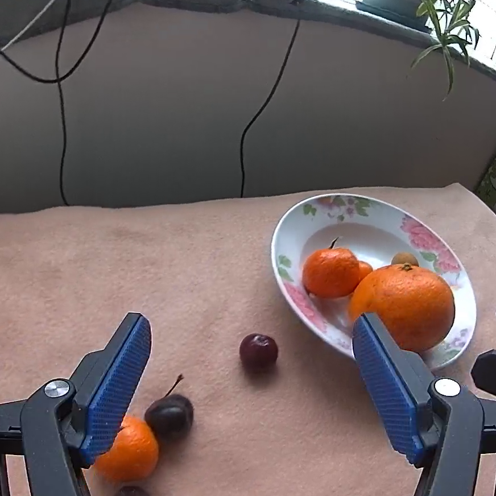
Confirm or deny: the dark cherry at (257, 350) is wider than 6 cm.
no
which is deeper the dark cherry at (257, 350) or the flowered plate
I'd go with the flowered plate.
